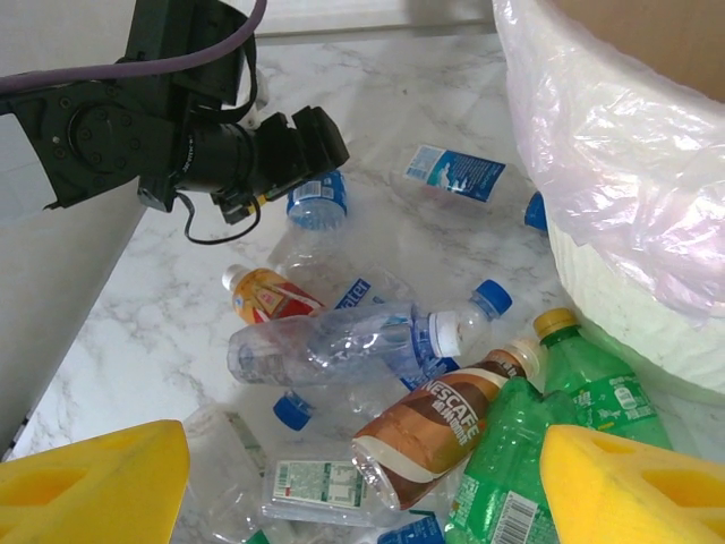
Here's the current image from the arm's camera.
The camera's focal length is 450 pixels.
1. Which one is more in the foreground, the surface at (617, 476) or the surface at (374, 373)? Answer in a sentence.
Depth-wise, of the surface at (617, 476) and the surface at (374, 373), the nearer is the surface at (617, 476).
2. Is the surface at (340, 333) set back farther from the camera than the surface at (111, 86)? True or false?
true
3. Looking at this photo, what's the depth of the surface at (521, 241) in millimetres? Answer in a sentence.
The range from the camera to the surface at (521, 241) is 415 millimeters.
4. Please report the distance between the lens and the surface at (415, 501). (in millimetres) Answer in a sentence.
The surface at (415, 501) lies at roughly 282 millimeters from the camera.
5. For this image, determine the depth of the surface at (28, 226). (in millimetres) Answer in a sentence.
The distance between the lens and the surface at (28, 226) is 574 millimeters.
